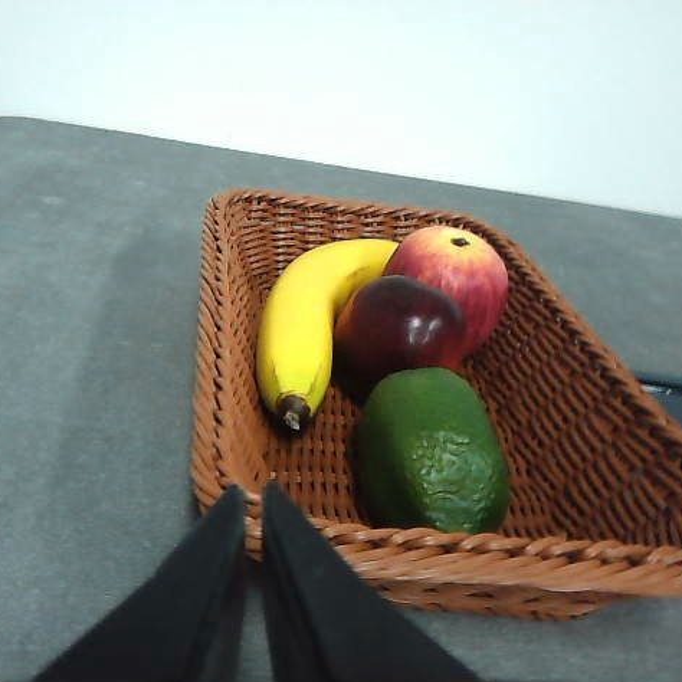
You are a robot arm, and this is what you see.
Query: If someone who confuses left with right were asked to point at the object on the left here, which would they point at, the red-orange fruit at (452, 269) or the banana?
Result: The red-orange fruit
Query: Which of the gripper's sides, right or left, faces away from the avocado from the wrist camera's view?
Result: Left
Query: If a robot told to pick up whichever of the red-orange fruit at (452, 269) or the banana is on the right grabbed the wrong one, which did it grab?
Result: The banana
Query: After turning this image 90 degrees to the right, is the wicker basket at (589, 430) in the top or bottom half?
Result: Bottom
